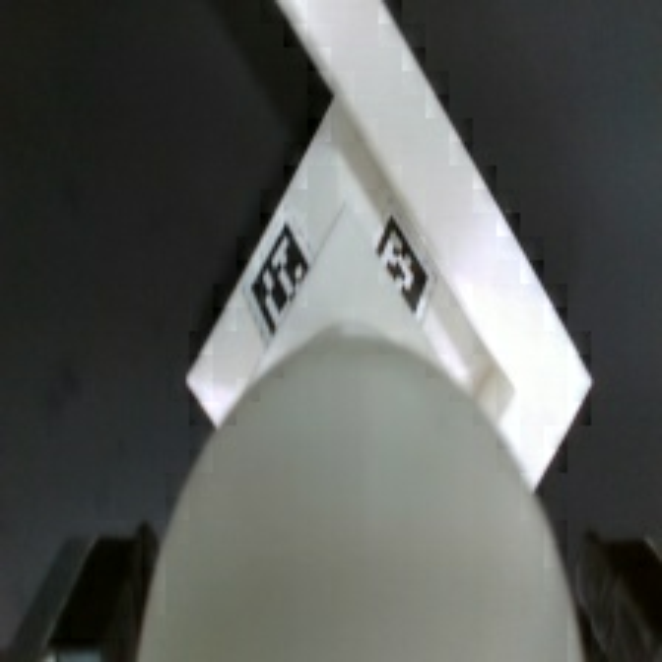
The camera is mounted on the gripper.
Of the two, point [406, 31] and point [382, 453], which one is farther back? -> Point [406, 31].
Of the two, point [506, 421] and point [364, 480], which one is farther back? -> Point [506, 421].
Of the two, point [234, 530] and point [592, 370], which one is farther back? -> Point [592, 370].
Is point [90, 441] less than 4 in away from where the picture was taken? (Y/N) -> N.
Please compute the straight-line distance between point [382, 453] and point [506, 421]. -> 4.5 in.
